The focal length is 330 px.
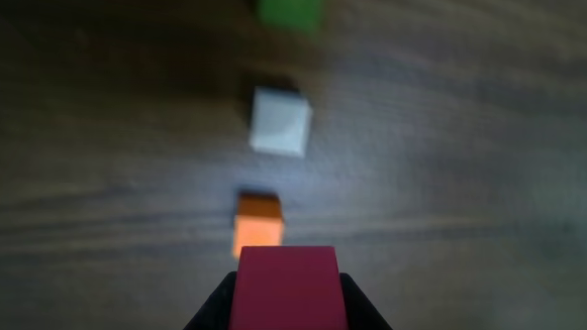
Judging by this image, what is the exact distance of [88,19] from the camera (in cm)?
15.6

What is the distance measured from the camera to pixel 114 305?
214 mm

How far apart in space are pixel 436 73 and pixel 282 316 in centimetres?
16.6

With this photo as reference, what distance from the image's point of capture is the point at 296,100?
0.17 metres

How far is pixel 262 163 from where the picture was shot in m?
0.19

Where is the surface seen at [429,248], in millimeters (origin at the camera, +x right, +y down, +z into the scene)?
(96, 59, 229)

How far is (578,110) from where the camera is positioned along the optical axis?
0.674 feet

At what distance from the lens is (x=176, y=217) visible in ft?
0.65

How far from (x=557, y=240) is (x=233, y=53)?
0.865 ft

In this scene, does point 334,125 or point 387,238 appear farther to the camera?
point 387,238

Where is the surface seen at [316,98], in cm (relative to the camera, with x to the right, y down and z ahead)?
(1.3, -3.7, 18.3)

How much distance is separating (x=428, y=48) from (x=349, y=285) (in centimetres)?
14.8

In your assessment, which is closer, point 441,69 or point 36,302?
point 441,69

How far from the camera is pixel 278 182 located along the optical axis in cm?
19.8

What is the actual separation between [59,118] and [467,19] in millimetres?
224

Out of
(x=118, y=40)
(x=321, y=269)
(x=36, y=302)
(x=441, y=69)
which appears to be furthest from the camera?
(x=36, y=302)

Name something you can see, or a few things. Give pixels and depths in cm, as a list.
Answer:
- green cube (290,5): 14.1 cm
- white cube (281,122): 16.9 cm
- orange cube (258,228): 17.6 cm
- red cube (285,304): 7.4 cm

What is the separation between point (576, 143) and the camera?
21.4 centimetres
